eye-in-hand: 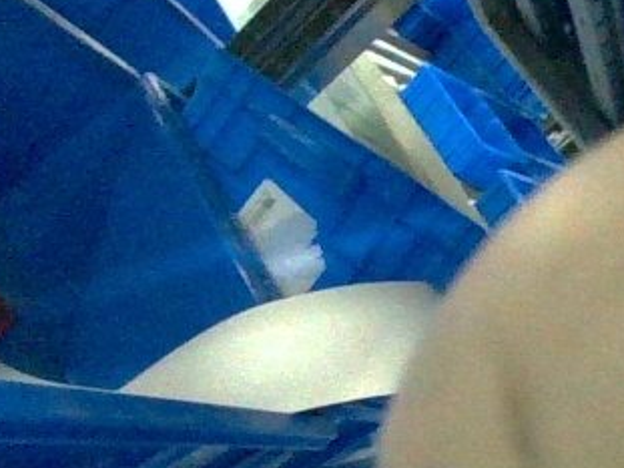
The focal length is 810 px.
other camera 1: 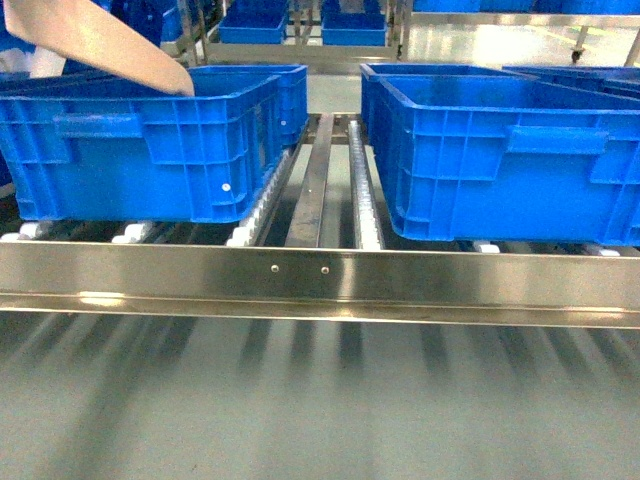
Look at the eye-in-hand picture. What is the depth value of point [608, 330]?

Roughly 6.2 cm.

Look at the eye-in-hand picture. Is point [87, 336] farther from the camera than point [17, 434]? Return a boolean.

True

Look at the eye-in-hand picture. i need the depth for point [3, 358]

Roughly 54.4 cm.

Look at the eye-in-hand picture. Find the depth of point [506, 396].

Roughly 6.6 cm.

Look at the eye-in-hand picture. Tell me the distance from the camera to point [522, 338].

Roughly 6.7 cm.

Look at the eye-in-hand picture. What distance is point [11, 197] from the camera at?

Roughly 68.5 cm.

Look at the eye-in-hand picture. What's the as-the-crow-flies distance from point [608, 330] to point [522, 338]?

Roughly 0.8 cm.

